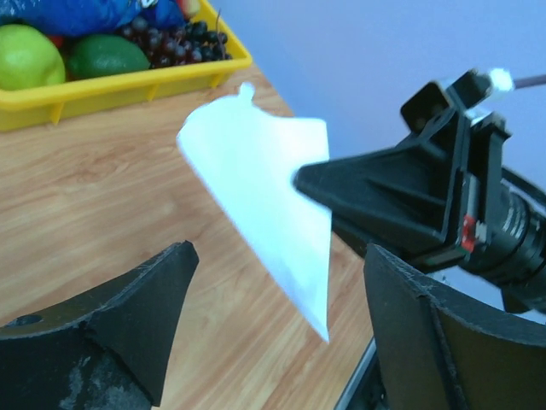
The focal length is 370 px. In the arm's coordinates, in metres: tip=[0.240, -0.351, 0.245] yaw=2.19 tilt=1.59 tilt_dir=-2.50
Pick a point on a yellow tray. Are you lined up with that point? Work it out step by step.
Yellow tray: at (14, 110)
Spot straight below the gripper: (108, 384)
Offset right in the image ~ -0.150 m
Offset up in the image ~ 0.174 m
Image right, in the arm's axes = (cos(yaw), sin(yaw)) = (cos(2.19), sin(2.19)) = (-0.580, 0.814)
Image up, in the arm's axes = (-sin(yaw), cos(yaw)) = (-0.814, -0.580)
Move = offset right * image right + offset up * image up = -0.150 * (-0.580, 0.814) + 0.174 * (-0.814, -0.580) = (-0.055, -0.223) m
New position = tip + move = (0.240, -0.351) + (-0.055, -0.223) = (0.185, -0.574) m
Length of the move = sqrt((-0.055)**2 + (-0.223)**2) = 0.230 m
Lined up (within 0.02 m)? 0.230 >= 0.02, so no
